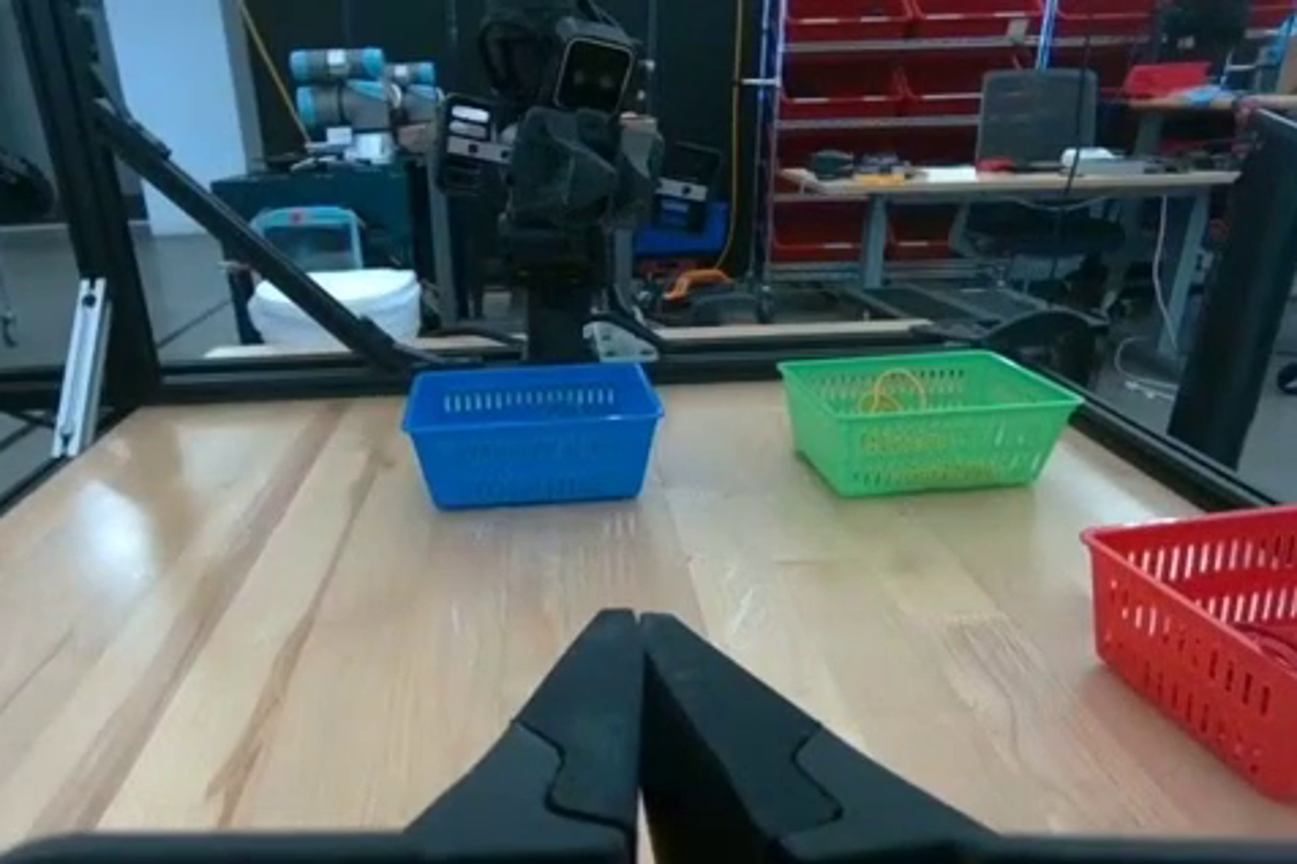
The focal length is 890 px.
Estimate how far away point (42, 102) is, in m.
0.646
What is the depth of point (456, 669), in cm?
38.9
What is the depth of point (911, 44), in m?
3.423
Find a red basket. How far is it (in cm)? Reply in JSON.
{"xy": [1249, 598], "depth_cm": 38.0}
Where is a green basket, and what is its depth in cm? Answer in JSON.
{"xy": [892, 440], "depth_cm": 50.6}
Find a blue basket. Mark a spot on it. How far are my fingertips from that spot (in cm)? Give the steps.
Where the fingertips would meet: pixel (647, 645), depth: about 10.9 cm
Blue basket: pixel (529, 434), depth: about 51.9 cm
Ahead = object depth - fingertip depth = 51.9 - 10.9 = 41.0 cm
Right of the fingertips: about -2.9 cm
Down from the fingertips: about -5.3 cm
Straight-line distance = sqrt(ahead^2 + right^2 + down^2) = sqrt(41.0^2 + (-2.9)^2 + (-5.3)^2) = 41.4 cm
